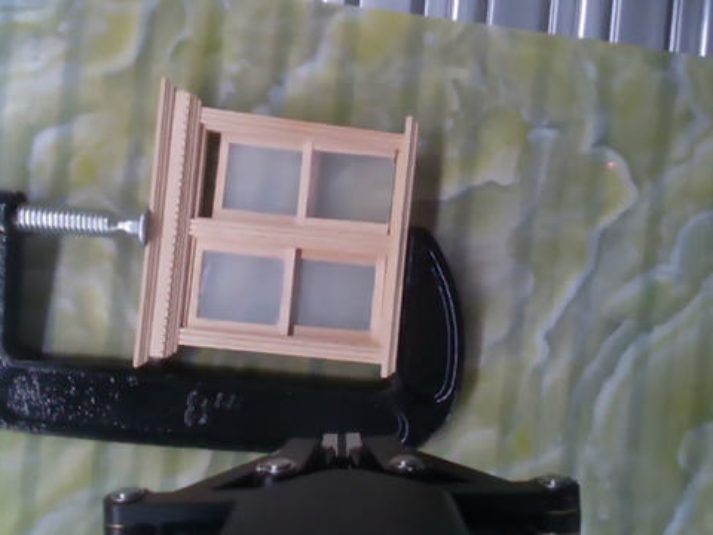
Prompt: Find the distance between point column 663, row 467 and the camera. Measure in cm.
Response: 40.9 cm

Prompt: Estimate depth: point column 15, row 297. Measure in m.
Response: 0.369 m

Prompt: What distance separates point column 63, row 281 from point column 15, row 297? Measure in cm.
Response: 2.5 cm

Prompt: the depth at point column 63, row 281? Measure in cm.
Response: 37.8 cm

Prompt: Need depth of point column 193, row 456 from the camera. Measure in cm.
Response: 38.6 cm

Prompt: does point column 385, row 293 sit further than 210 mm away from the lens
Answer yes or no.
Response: yes

